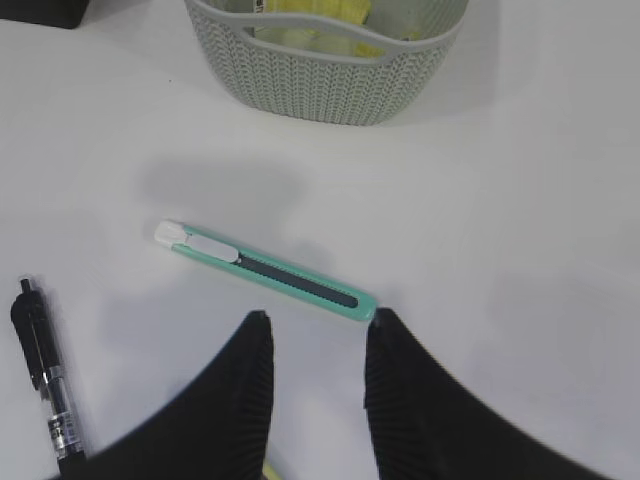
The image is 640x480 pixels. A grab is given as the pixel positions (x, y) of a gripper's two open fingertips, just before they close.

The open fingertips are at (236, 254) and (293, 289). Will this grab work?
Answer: No

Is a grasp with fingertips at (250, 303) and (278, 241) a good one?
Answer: Yes

